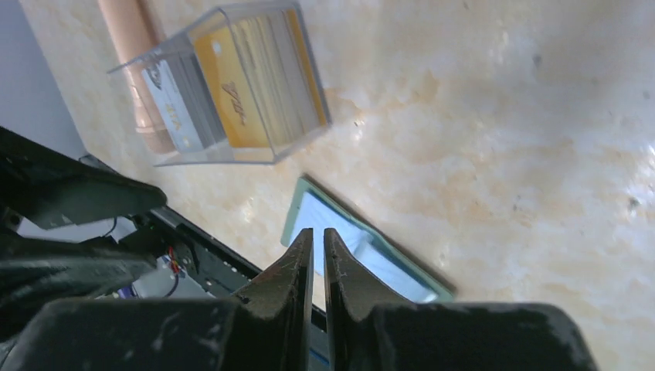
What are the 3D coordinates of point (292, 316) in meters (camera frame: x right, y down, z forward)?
(-0.008, 0.028, 0.073)

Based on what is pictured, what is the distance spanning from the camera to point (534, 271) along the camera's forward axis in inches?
8.22

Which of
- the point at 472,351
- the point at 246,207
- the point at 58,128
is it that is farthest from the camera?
the point at 58,128

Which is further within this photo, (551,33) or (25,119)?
(25,119)

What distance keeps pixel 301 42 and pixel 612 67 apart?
0.17 metres

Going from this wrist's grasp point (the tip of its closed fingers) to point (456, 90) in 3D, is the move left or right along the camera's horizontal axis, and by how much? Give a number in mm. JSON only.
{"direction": "right", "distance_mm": 77}

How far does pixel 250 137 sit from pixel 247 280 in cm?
28.3

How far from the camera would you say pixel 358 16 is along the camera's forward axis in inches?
7.94

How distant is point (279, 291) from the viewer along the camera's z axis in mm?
80

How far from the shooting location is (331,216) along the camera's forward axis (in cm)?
28.9

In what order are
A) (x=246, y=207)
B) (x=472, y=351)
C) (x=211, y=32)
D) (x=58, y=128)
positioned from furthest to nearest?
(x=58, y=128) → (x=246, y=207) → (x=211, y=32) → (x=472, y=351)

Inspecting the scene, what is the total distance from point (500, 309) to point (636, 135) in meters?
0.17

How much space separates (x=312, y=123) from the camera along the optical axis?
0.24 m

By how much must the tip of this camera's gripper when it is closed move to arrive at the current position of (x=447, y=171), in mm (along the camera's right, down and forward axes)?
(81, -31, 65)

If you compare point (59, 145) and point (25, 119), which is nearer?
point (25, 119)

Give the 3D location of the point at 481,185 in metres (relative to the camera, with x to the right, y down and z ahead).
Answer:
(0.094, -0.001, 0.204)

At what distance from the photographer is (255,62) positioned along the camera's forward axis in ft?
0.72

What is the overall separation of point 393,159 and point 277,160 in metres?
0.08

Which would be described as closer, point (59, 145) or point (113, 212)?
point (113, 212)

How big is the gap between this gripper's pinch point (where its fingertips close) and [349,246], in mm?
150

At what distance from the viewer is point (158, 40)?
0.34 meters

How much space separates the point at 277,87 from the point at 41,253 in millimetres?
154

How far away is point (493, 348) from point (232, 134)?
0.26 m

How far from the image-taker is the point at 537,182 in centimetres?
18.3

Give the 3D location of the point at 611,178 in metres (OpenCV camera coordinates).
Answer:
(0.139, -0.004, 0.162)

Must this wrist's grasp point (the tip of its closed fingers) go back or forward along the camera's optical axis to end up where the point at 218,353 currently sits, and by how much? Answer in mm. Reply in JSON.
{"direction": "back", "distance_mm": 115}

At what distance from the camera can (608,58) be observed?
14.3 centimetres
